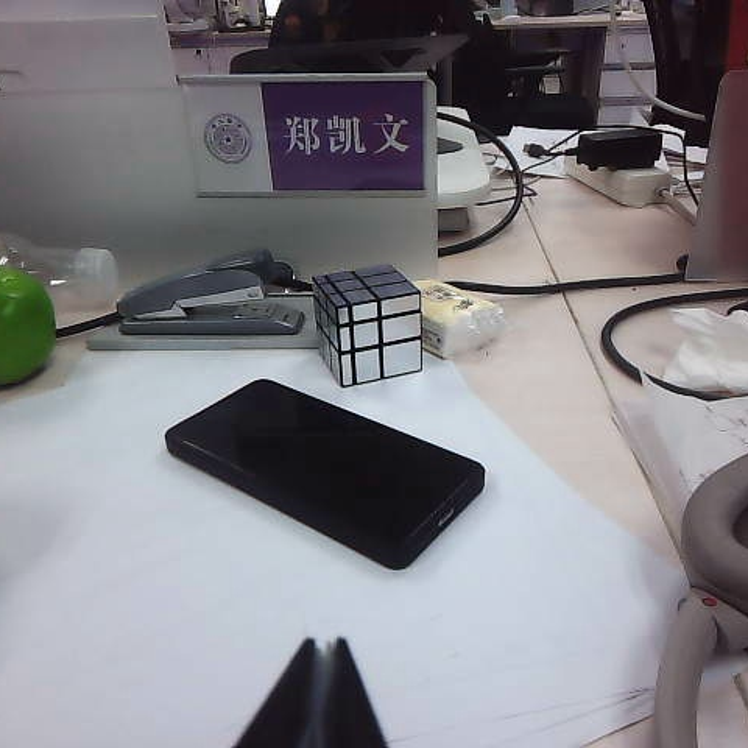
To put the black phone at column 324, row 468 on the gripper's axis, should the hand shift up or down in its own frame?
The gripper should go down.

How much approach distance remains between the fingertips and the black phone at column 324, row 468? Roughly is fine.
The black phone at column 324, row 468: 22cm.

